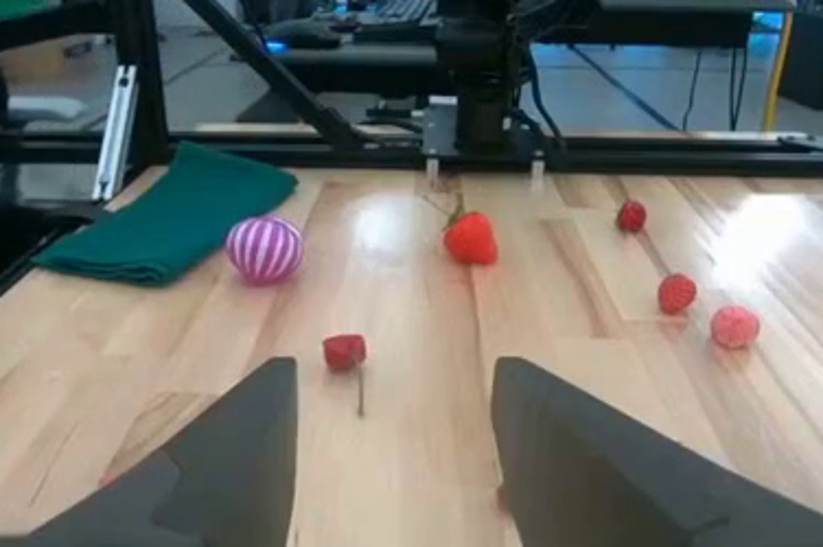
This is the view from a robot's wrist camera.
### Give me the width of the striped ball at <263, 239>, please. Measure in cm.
5.3 cm wide.

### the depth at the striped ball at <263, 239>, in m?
Somewhere near 0.503 m.

